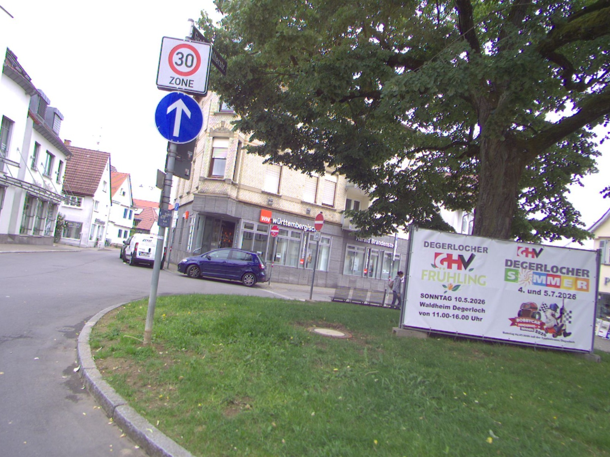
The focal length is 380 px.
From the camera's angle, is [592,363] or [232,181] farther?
[232,181]

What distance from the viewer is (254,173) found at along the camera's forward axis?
20.5 metres

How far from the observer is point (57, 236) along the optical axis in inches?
1352

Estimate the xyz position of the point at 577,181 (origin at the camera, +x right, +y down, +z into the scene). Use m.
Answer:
(7.52, -1.24, 10.80)

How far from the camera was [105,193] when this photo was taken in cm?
3966

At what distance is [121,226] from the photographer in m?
52.7

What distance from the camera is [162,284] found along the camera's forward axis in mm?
12362

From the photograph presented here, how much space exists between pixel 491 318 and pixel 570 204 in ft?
17.9

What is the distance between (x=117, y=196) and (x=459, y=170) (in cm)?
4793

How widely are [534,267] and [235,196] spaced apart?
15.1m

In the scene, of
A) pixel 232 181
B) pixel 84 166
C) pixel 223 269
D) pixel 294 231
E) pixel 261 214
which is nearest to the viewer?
pixel 223 269

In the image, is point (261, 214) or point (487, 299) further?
point (261, 214)

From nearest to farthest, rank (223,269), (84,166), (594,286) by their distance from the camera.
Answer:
(594,286)
(223,269)
(84,166)

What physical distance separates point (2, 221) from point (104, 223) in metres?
21.7

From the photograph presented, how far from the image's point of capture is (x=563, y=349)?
7167 mm

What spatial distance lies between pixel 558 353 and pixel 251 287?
1209 cm

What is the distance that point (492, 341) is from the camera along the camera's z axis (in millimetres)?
7162

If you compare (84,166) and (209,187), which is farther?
(84,166)

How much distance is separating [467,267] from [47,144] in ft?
90.5

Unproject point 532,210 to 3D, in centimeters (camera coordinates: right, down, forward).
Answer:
(671, -50, 1148)

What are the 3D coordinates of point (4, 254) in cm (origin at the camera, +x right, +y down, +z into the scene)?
(-1215, 99, 1463)

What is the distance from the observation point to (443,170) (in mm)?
14552

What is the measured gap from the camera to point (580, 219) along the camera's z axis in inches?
415
